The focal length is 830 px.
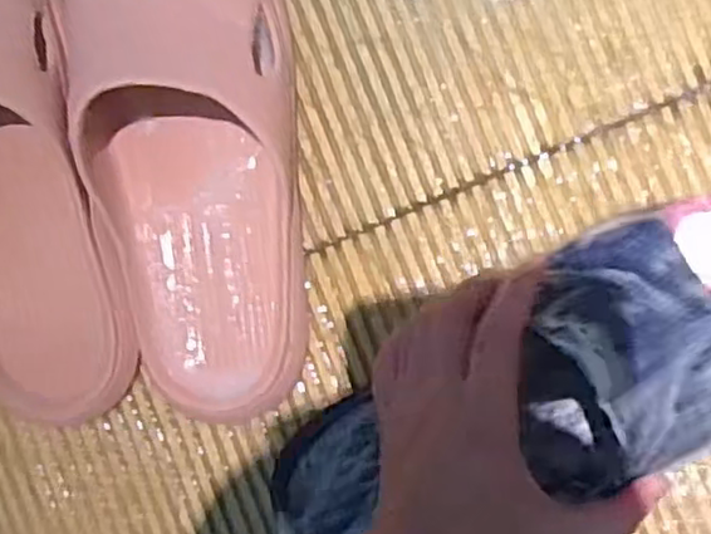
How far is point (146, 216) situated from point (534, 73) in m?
0.20

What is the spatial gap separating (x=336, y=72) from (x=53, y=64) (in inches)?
5.49

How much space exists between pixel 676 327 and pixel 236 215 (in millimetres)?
213

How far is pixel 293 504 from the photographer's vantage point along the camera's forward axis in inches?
15.33

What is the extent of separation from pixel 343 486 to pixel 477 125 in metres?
0.19

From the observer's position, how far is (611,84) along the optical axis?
0.40 m

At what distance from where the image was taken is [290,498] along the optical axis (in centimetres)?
39.0

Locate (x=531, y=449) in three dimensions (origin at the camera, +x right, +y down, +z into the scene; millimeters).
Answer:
(86, 89, 394)

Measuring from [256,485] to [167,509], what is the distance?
0.05 metres

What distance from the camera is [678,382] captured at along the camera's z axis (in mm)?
330

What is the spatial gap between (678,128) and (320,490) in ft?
0.80

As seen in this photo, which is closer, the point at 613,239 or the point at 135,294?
the point at 613,239

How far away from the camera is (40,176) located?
0.41 m

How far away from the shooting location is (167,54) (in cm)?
39.1

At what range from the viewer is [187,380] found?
0.41 meters

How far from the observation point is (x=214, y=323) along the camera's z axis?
0.41 metres

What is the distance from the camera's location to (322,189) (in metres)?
0.42

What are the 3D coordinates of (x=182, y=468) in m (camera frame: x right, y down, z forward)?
(-0.089, 0.104, 0.422)

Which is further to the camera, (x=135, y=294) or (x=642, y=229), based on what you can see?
(x=135, y=294)

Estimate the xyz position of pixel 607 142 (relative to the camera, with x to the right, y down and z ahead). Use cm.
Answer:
(12.1, -5.9, 40.1)

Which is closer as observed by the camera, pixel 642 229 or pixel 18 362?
pixel 642 229
